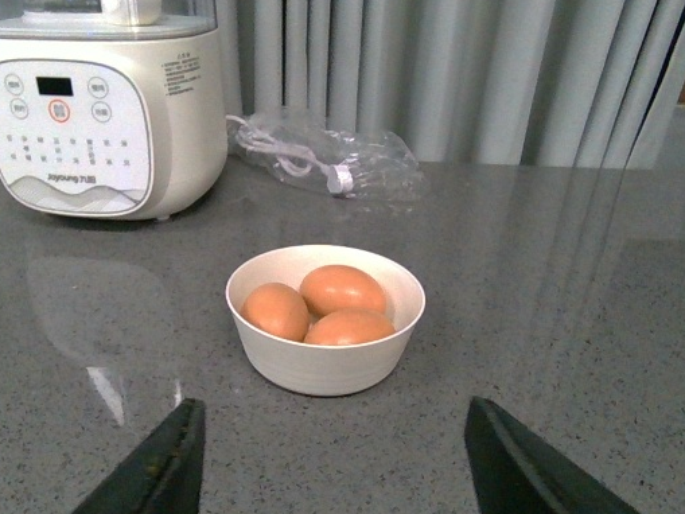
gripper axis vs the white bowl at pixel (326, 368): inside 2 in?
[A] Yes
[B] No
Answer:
B
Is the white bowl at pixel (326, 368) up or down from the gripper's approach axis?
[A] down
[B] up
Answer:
A
